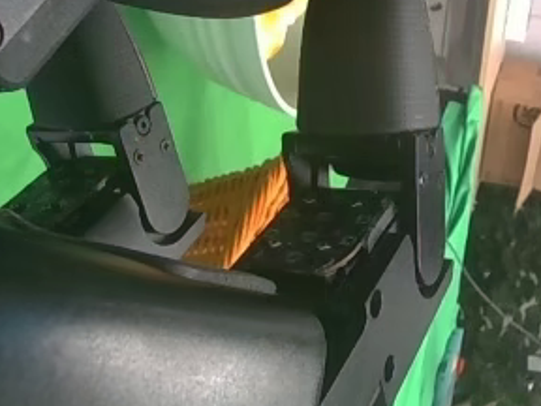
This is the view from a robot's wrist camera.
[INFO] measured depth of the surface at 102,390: 7.9 cm
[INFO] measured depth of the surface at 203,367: 8.9 cm
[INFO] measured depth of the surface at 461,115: 128.8 cm
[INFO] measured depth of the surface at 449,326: 162.1 cm
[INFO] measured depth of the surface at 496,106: 226.3 cm
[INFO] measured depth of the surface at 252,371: 9.6 cm
